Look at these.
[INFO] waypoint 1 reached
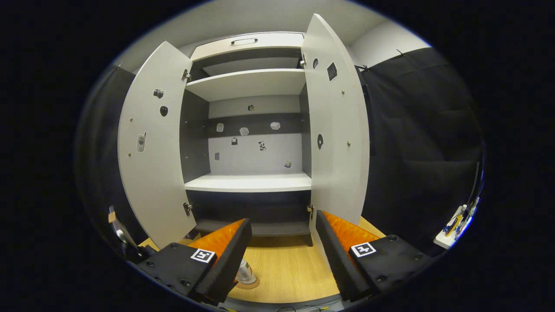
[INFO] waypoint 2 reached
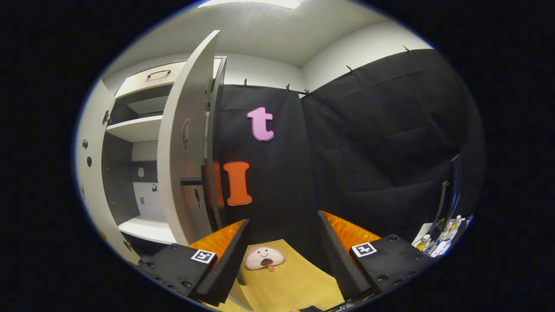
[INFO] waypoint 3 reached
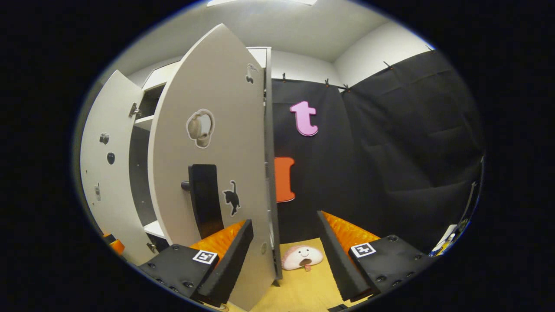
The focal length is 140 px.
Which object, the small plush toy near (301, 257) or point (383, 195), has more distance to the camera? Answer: point (383, 195)
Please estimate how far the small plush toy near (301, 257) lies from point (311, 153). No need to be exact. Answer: roughly 761 millimetres
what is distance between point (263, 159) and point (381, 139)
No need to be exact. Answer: roughly 889 millimetres
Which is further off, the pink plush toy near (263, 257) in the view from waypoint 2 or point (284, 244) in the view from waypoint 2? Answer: point (284, 244) in the view from waypoint 2
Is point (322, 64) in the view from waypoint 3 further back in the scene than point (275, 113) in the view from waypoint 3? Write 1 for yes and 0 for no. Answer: 1
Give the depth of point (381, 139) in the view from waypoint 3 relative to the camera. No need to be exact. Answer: roughly 766 millimetres
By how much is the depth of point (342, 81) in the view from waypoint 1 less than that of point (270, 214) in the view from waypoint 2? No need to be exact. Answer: 755 millimetres
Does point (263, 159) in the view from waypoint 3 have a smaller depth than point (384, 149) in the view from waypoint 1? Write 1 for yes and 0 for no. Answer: 1
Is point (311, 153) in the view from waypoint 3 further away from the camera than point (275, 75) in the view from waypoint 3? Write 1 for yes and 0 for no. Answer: 0
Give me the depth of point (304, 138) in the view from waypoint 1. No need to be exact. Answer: roughly 703 millimetres
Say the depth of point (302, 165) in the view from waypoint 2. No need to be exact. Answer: roughly 1063 millimetres
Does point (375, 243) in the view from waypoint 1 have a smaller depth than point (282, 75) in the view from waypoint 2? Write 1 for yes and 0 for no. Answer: 1
